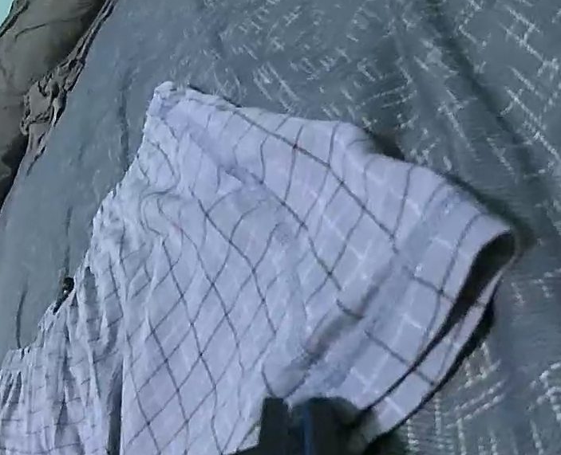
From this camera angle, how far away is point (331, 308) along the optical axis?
0.121 meters

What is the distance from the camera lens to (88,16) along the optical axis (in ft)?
2.576

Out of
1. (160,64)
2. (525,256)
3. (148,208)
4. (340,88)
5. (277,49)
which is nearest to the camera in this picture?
(525,256)

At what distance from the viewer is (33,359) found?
0.337 metres

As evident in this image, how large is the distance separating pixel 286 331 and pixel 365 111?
7.2cm

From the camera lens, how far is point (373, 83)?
0.152 meters

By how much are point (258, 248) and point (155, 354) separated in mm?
71

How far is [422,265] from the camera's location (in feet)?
0.344

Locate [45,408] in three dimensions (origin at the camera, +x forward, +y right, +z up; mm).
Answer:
(275, -153, -112)

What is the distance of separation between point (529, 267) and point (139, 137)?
282 millimetres

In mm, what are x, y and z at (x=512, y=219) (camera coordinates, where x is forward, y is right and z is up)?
(97, 49, 3)

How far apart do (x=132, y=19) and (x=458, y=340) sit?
588 millimetres

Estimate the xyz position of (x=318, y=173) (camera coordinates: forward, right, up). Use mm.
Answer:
(148, 11, 16)

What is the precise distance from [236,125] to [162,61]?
0.633 feet

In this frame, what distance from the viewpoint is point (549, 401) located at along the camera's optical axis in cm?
7.5

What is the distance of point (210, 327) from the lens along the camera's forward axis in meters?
0.169

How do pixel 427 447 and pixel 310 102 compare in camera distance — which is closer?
pixel 427 447

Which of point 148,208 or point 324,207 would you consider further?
point 148,208

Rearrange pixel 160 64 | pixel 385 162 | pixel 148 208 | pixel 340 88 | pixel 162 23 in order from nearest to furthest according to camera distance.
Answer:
pixel 385 162
pixel 340 88
pixel 148 208
pixel 160 64
pixel 162 23

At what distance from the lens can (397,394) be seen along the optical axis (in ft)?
0.338

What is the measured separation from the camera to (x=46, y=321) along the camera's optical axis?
339 mm

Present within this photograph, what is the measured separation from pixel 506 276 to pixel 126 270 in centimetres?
19.1

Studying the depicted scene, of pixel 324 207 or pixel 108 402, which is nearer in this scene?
pixel 324 207
